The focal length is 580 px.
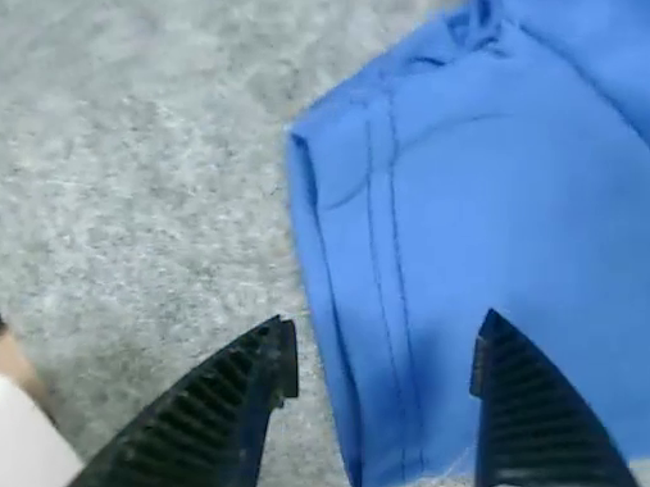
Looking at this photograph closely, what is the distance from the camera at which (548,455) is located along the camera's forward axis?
0.09 metres

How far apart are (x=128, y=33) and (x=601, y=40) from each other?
3.79 inches

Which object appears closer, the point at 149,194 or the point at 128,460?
the point at 128,460

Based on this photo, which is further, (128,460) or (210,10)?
(210,10)

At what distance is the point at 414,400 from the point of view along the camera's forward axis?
15.7cm

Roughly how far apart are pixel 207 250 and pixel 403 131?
5.5cm

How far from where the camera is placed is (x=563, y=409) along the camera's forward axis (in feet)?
0.31

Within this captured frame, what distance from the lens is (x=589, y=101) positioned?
0.12 meters

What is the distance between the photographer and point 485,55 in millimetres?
122

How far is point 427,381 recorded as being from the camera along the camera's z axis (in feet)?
0.51

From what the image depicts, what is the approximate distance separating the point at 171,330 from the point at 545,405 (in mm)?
95

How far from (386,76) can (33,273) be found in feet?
0.32

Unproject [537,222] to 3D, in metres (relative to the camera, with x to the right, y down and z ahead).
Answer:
(0.050, -0.005, 0.137)

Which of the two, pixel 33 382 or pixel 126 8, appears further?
pixel 33 382

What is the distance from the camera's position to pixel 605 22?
0.384 ft

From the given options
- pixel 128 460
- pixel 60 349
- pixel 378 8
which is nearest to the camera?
pixel 128 460

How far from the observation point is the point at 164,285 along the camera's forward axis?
0.480ft

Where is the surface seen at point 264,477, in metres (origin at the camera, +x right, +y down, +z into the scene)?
(-0.019, 0.072, 0.179)

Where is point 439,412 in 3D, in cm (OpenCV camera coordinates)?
(3.1, 4.6, 15.8)

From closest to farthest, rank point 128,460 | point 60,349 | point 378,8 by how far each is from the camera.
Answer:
point 128,460 < point 378,8 < point 60,349

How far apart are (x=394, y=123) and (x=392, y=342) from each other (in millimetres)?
57

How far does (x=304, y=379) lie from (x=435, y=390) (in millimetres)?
36

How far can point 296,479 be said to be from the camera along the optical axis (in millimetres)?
179
